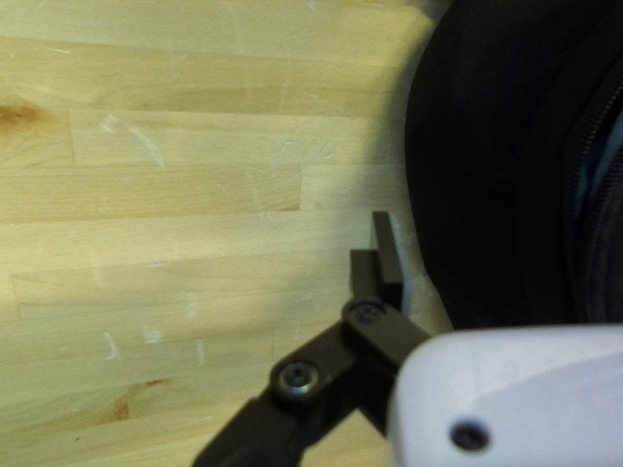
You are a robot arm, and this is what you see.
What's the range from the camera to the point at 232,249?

Approximately 268 mm.

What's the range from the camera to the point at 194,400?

Approximately 308 mm.

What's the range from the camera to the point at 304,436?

Approximately 93 mm.

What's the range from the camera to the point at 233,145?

Approximately 242 mm.

